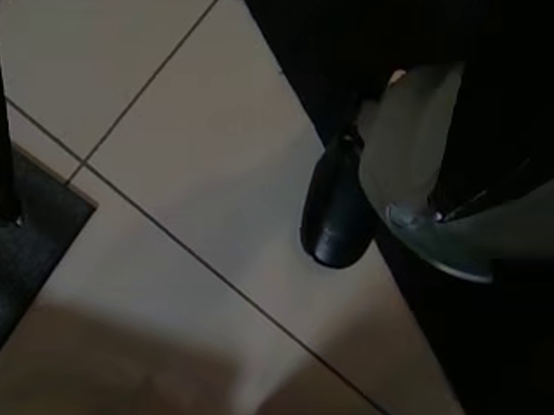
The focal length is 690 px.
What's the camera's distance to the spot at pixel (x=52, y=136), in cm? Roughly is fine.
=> about 68 centimeters
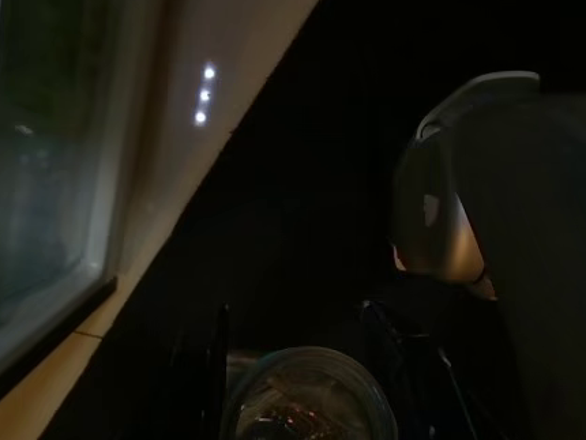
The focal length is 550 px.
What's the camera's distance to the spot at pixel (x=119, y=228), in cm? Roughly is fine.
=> about 61 centimeters
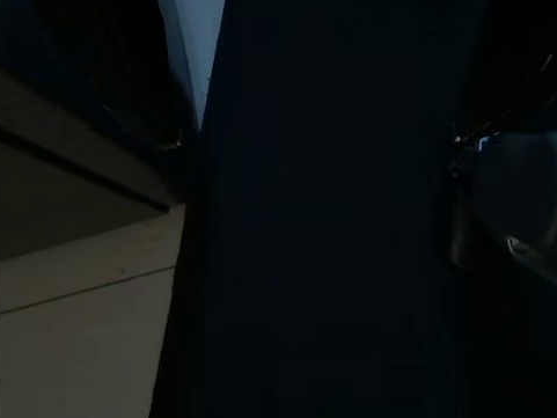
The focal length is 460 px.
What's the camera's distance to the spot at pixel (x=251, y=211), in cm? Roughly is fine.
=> about 67 centimeters
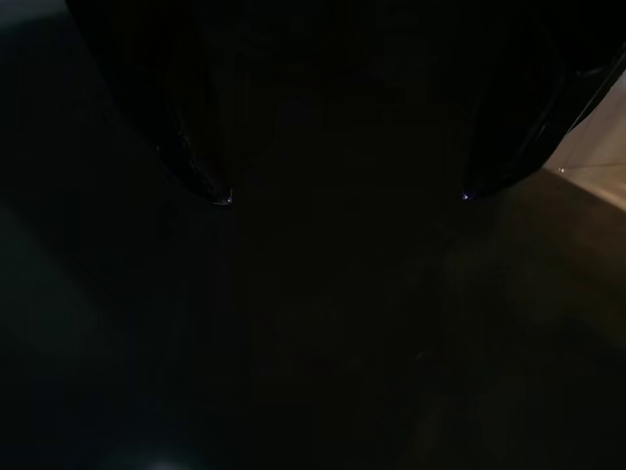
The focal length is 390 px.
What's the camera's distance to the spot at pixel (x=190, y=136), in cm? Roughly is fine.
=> about 8 centimeters
